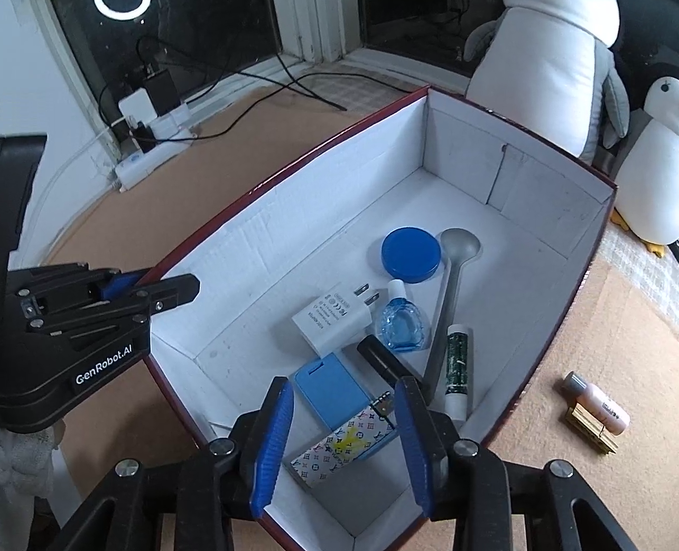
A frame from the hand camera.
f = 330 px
[request] Determine whether the spot at pixel (228, 381) is positioned at a distance of less than 0.1m from the camera. True or false?
[reply] false
[request] Please compute the straight-line distance between the spot at pixel (228, 381) and the spot at pixel (620, 362). Give it in metres. A rough figure will do.
[reply] 0.34
[request] Is the spot at pixel (418, 293) less than 0.6m from the camera? True or false?
[reply] true
[request] Answer this for the image: the spot at pixel (235, 195) closer to the camera than the spot at pixel (414, 544)? True or false?
[reply] false
[request] Tell me if the spot at pixel (620, 362) is nearer to the camera than 0.08m. True or false?
[reply] false
